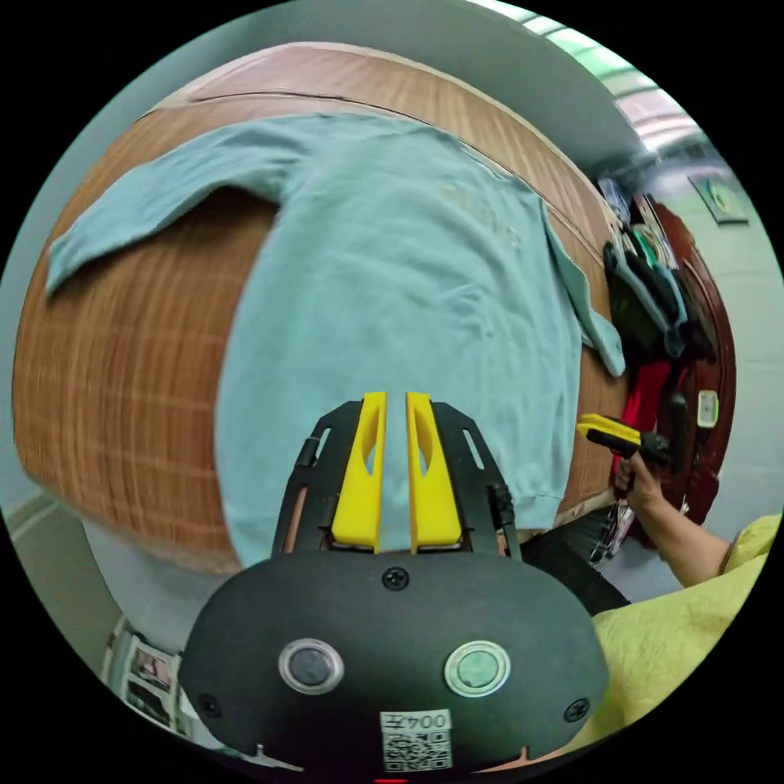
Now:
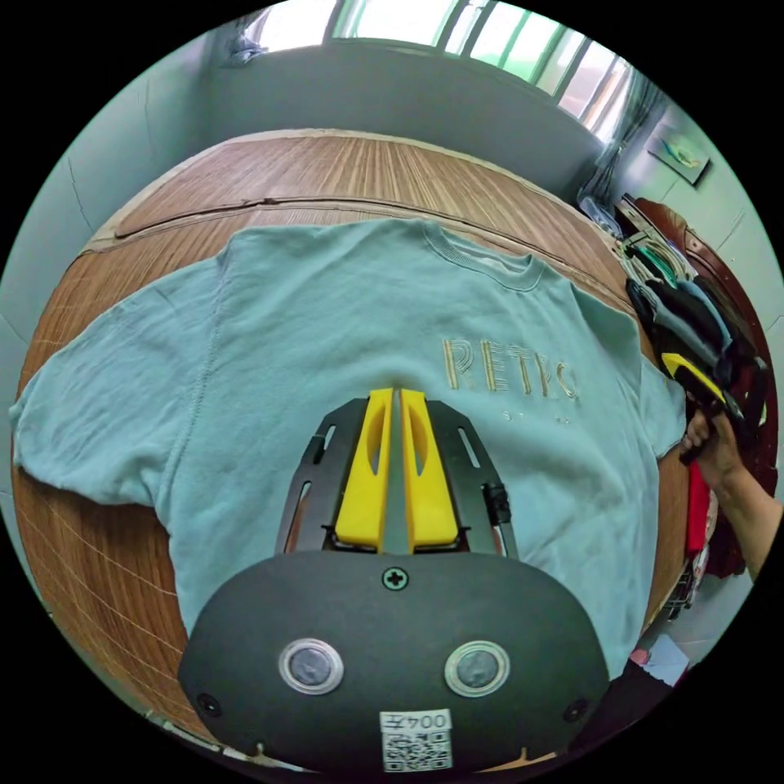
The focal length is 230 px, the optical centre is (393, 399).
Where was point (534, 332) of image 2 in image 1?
[496, 209]
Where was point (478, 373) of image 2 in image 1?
[454, 206]
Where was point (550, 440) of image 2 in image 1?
[491, 254]
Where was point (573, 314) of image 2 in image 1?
[533, 219]
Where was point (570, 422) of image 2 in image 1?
[509, 258]
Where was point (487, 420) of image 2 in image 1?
[454, 225]
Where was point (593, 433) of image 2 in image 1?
[526, 276]
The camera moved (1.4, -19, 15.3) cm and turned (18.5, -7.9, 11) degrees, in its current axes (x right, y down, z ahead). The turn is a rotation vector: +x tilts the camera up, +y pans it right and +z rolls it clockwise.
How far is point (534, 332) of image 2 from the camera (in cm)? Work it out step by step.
Match in image 1: (496, 209)
Lens distortion: too large to triangulate
Estimated depth ≈ 23.2 cm
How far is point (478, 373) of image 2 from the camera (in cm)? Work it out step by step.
Match in image 1: (454, 206)
Lens distortion: too large to triangulate
Estimated depth ≈ 19.2 cm
